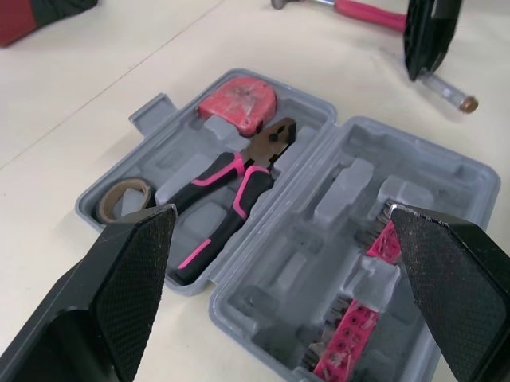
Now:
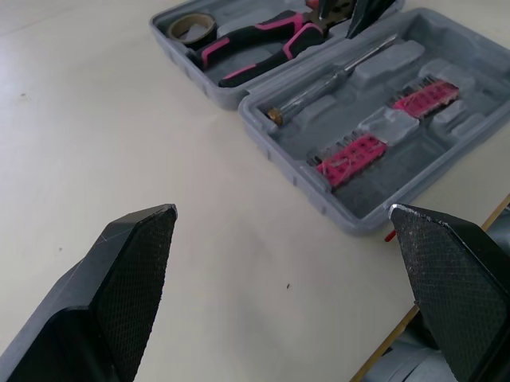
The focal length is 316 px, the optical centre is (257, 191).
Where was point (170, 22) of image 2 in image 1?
[98, 199]
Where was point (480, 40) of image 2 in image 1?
[421, 145]
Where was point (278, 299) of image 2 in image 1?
out of view
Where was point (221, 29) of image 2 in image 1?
[159, 195]
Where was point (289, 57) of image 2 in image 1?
[243, 216]
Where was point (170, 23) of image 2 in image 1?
[99, 200]
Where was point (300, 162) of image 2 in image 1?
[297, 372]
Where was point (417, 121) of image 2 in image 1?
[397, 268]
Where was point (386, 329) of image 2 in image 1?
out of view
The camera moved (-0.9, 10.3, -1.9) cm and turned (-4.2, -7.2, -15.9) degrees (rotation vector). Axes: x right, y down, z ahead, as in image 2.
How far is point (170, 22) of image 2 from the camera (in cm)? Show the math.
Same point in image 1: (98, 199)
Lens distortion: small
Without the rotation = (98, 199) rotated by (4.2, 7.2, 15.9) degrees = (151, 140)
Parallax in y = 140 - 22 = 118 px
Pixels from centre = 140 - 191 = -51 px
Depth = (focal length × move down - pixels from centre × move ahead) / parallax = (316 × 10.3 - (-51) × (-1.9)) / 118 = (3254.8 - 96.9) / 118 = 3157.9 / 118 = 26.8 cm
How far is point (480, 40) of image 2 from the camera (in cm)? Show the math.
Same point in image 1: (421, 145)
Lens distortion: small
Without the rotation = (421, 145) rotated by (4.2, 7.2, 15.9) degrees = (487, 174)
Parallax in y = 174 - 40 = 134 px
Pixels from centre = 174 - 191 = -17 px
Depth = (focal length × move down - pixels from centre × move ahead) / parallax = (316 × 10.3 - (-17) × (-1.9)) / 134 = (3254.8 - 32.3) / 134 = 3222.5 / 134 = 24.0 cm
